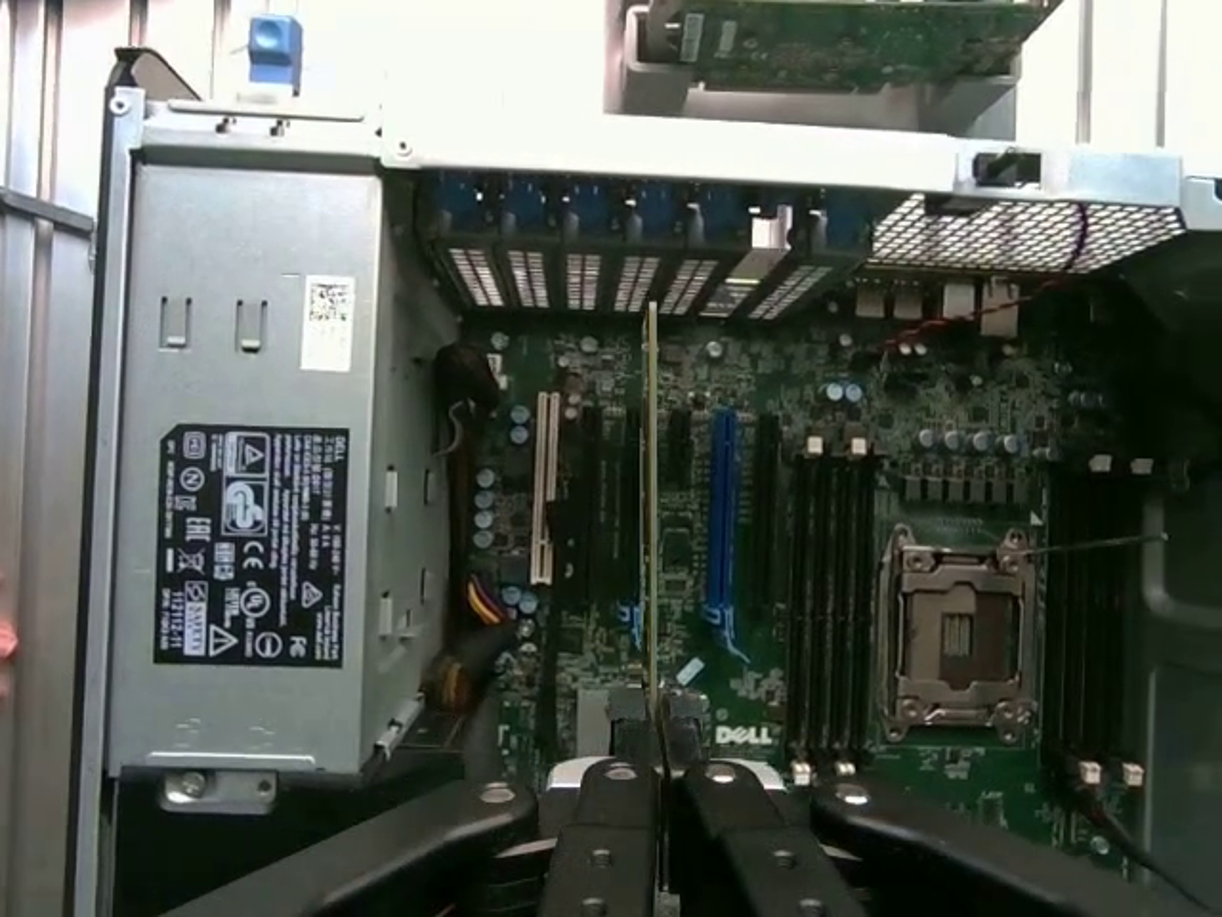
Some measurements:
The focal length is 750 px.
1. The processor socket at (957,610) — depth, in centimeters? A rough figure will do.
35 cm
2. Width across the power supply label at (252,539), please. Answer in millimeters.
49 mm
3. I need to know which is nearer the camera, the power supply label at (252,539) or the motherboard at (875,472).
the power supply label
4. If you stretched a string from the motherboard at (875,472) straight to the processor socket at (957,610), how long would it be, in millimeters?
76 mm
